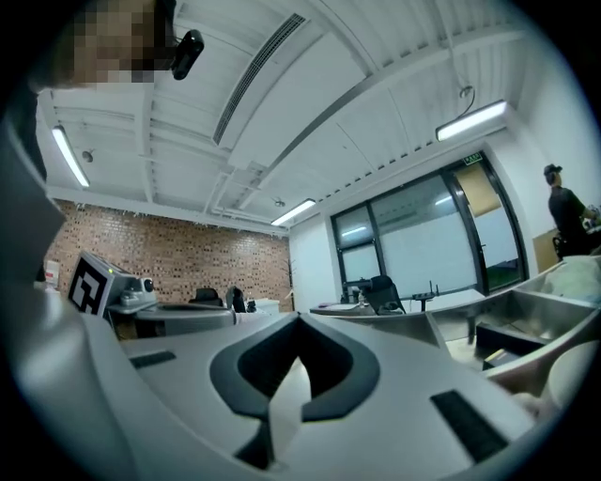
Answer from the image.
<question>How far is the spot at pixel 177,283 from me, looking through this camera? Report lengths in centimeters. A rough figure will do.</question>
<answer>226</answer>
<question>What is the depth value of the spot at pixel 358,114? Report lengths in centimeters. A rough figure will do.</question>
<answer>138</answer>
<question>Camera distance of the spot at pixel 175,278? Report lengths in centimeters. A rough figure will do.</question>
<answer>225</answer>
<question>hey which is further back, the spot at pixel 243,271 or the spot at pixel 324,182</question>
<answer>spot at pixel 243,271</answer>
